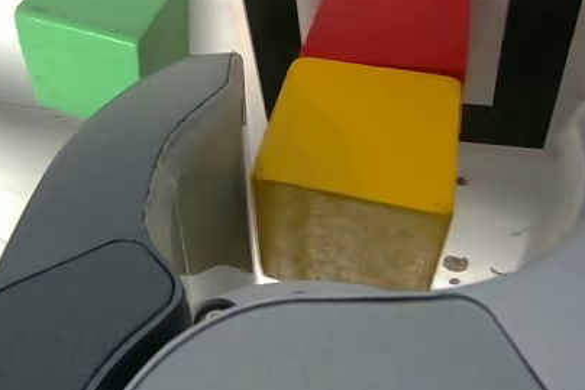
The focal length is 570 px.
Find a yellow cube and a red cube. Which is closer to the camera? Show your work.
Yellow cube: pixel (354, 171), depth ≈ 11.5 cm
Red cube: pixel (396, 23), depth ≈ 14.8 cm
Depths: 11.5 < 14.8
Answer: yellow cube
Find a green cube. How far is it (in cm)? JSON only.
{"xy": [103, 23], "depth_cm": 16.3}
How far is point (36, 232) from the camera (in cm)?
7.8
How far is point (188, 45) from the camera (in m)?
0.21
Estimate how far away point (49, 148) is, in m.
0.29
